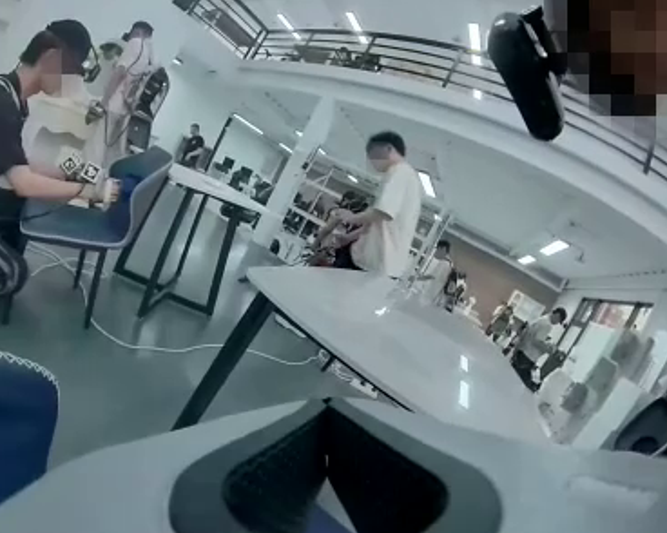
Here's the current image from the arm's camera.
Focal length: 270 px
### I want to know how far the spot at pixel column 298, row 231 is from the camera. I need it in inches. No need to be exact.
175 inches

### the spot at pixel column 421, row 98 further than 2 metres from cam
yes

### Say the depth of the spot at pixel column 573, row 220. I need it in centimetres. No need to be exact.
339 centimetres

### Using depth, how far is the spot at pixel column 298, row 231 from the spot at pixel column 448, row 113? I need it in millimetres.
2799 millimetres

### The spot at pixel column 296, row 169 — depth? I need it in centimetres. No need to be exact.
387 centimetres

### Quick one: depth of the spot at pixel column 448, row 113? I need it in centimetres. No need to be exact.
287 centimetres

